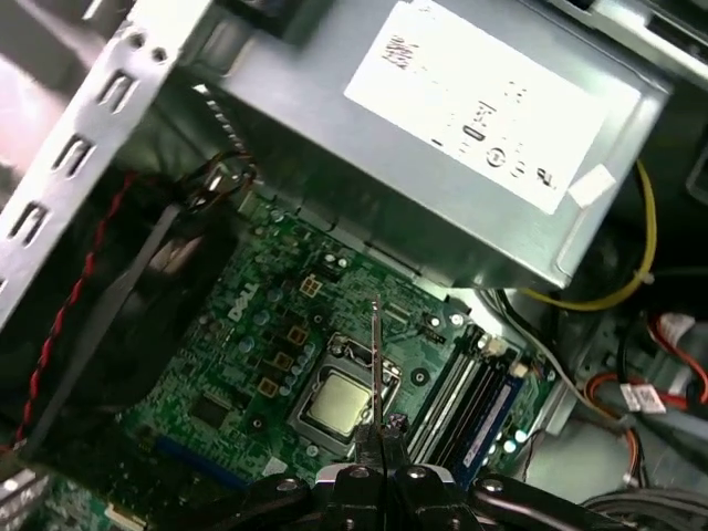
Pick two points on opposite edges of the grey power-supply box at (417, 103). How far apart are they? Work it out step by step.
Real size ≈ 11.8 cm
Opposite edges: (291, 35), (609, 207)
Size in pixels = √((609 - 291)² + (207 - 35)²) = 362 px
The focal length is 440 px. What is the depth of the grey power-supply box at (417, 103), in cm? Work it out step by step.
Depth = focal length · real size / size in pixels = 440 · 11.8 / 362 = 14.3 cm
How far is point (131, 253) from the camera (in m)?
0.14
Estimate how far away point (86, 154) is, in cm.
12.1
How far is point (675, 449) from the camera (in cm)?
22.3
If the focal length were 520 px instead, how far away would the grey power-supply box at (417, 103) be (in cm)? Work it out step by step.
Depth = focal length · real size / size in pixels = 520 · 11.8 / 362 = 17.0 cm
